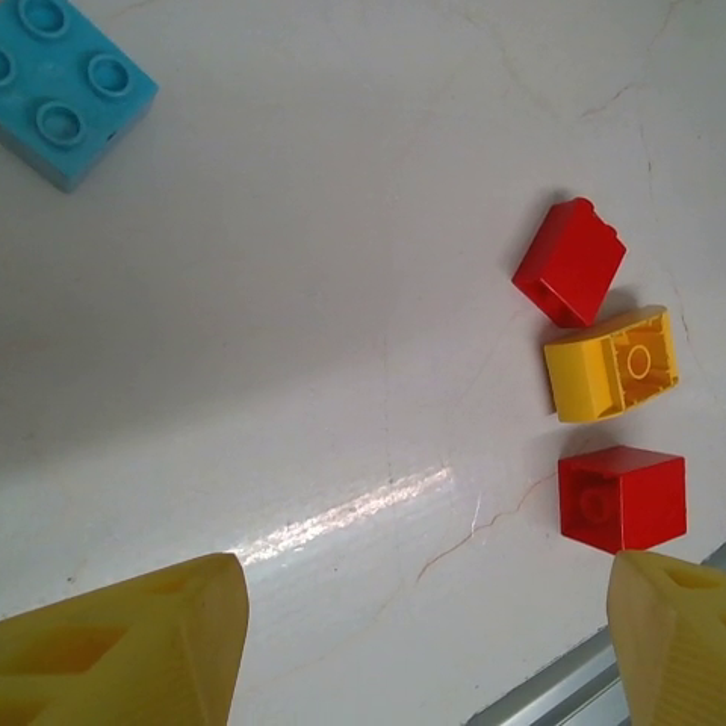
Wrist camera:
Operator: A horizontal scan of the image sees the yellow lego at <605, 369> before the blue lego at <34, 74>. At which edge, left or right, does the scan finish?
Robot: Left
Operator: Pulled directly away from the camera, would the red lego at <569, 268> lead the way ahead of the blue lego at <34, 74>?
Robot: Yes
Operator: Suppose the blue lego at <34, 74> is dragged straight away from the red lego at <569, 268>. Which way does it move in the camera's view, right or left?
Robot: Left
